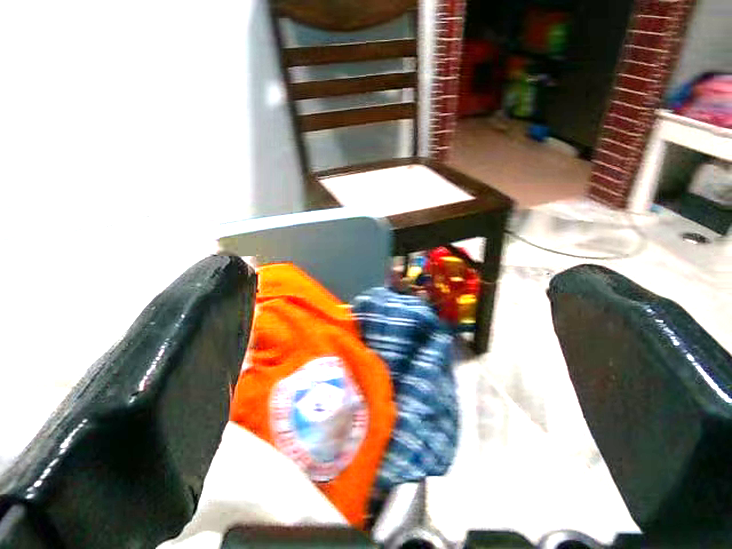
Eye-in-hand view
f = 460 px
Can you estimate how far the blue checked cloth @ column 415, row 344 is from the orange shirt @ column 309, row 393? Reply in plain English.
Between the orange shirt @ column 309, row 393 and the blue checked cloth @ column 415, row 344, the distance is 3.9 inches.

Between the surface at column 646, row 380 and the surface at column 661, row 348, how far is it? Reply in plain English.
The straight-line distance between the surface at column 661, row 348 and the surface at column 646, row 380 is 0.2 inches.

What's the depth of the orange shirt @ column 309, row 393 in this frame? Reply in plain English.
The orange shirt @ column 309, row 393 sits 12.0 inches from the camera.

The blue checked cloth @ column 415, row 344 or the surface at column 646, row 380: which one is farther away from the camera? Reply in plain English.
Of the blue checked cloth @ column 415, row 344 and the surface at column 646, row 380, the one sitting further away is the blue checked cloth @ column 415, row 344.

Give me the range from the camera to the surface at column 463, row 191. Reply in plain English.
Along the camera's viewing axis, the surface at column 463, row 191 is 40.5 inches out.

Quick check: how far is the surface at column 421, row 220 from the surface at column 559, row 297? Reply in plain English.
The distance from the surface at column 421, row 220 to the surface at column 559, row 297 is 32.4 inches.

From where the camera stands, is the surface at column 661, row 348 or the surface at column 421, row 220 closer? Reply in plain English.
Measured from the camera, the closer of the surface at column 661, row 348 and the surface at column 421, row 220 is the surface at column 661, row 348.

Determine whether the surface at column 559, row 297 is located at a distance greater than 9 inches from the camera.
No.

